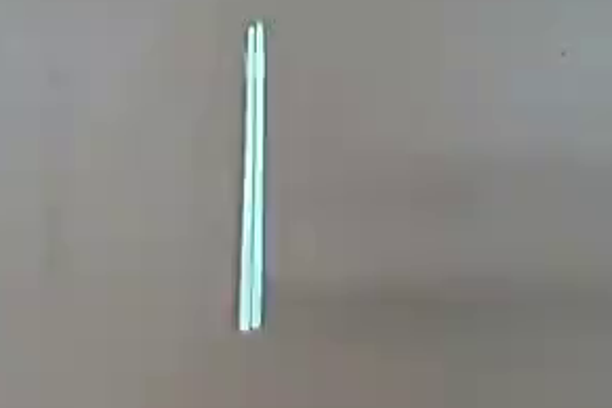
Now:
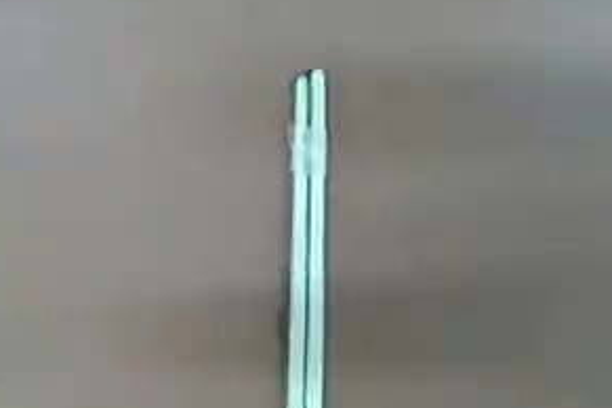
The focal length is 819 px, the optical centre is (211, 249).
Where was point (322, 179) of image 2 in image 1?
[263, 83]
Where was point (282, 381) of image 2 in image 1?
[245, 196]
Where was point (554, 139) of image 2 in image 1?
[391, 62]
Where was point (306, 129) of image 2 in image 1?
[254, 54]
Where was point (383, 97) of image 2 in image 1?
[299, 38]
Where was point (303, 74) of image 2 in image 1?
[257, 25]
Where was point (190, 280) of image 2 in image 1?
[194, 137]
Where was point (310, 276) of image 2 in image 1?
[260, 135]
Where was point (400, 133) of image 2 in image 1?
[308, 57]
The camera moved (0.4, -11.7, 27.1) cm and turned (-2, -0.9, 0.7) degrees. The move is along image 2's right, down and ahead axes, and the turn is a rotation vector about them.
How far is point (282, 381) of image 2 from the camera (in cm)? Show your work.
Same point in image 1: (245, 196)
Lens distortion: small
Without the rotation = (245, 196) rotated by (2, 0.9, -0.7) degrees = (257, 167)
Disparity in y = 167 - 381 = -214 px
Pixels from centre = 167 - 249 = -82 px
Depth = (focal length * move down - pixels from centre * move ahead) / disparity = (819 * (-11.7) - (-82) * 27.1) / (-214) = (-9582.3 - (-2222.2)) / (-214) = -7360.1 / (-214) = 34.4 cm
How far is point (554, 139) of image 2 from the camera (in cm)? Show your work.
Same point in image 1: (391, 62)
Lens distortion: small
Without the rotation = (391, 62) rotated by (2, 0.9, -0.7) degrees = (404, 29)
Disparity in x = 404 - 554 = -150 px
Pixels from centre = 404 - 211 = 193 px
Depth = (focal length * move right - pixels from centre * move ahead) / disparity = (819 * 0.4 - 193 * 27.1) / (-150) = (327.6 - 5230.3) / (-150) = -4902.7 / (-150) = 32.7 cm
